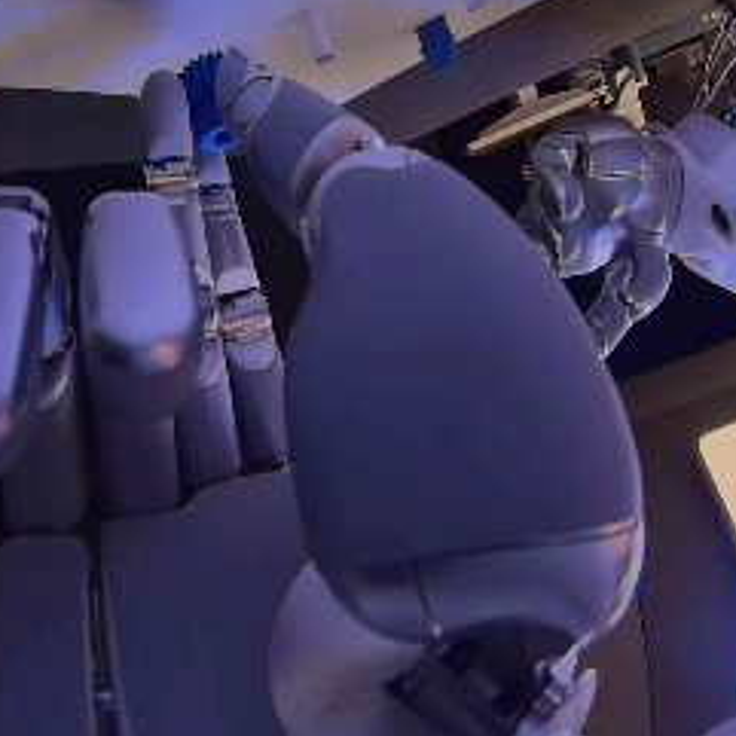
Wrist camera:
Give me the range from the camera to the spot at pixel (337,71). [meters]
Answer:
0.223
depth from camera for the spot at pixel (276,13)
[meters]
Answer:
0.134
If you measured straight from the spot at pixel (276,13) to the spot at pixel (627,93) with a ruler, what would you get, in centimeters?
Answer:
147.0
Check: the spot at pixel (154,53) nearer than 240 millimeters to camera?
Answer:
Yes.
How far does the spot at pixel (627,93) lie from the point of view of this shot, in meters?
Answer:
1.114
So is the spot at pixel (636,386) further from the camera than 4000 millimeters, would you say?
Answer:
No.
